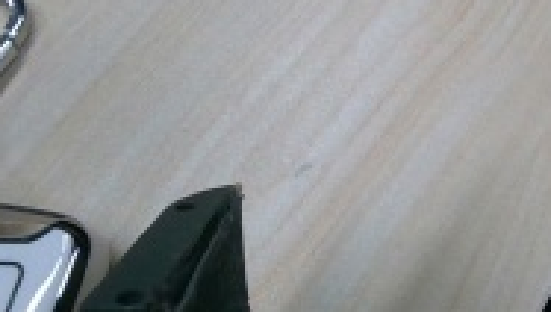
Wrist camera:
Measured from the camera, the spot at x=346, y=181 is 0.14 m away.
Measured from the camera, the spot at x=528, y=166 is 0.14 m away.
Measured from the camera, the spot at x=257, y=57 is 0.15 m away.
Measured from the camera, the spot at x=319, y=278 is 0.13 m away.
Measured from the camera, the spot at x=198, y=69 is 0.15 m away.
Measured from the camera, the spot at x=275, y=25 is 0.16 m away.
